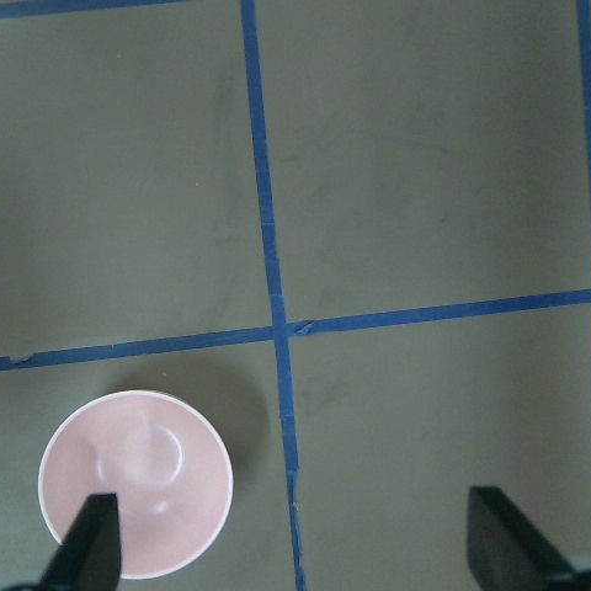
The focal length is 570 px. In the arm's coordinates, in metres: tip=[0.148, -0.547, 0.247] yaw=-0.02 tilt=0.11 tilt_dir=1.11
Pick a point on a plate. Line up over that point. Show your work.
Plate: pixel (142, 446)
Spot straight below the gripper: (251, 379)
Offset right in the picture: about -0.078 m
Offset up in the picture: about -0.047 m
Picture right, in the arm's axes = (cos(yaw), sin(yaw)) = (cos(-0.02), sin(-0.02)) = (1.000, -0.020)
Picture up, in the arm's axes = (-sin(yaw), cos(yaw)) = (0.020, 1.000)
Move = offset right * picture right + offset up * picture up = -0.078 * (1.000, -0.020) + (-0.047) * (0.020, 1.000) = (-0.079, -0.045) m
New position = tip + move = (0.148, -0.547) + (-0.079, -0.045) = (0.069, -0.592) m
Distance to move = sqrt((-0.079)^2 + (-0.045)^2) = 0.091 m
Lined up to begin with (within 0.02 m)? 0.091 >= 0.02, so no
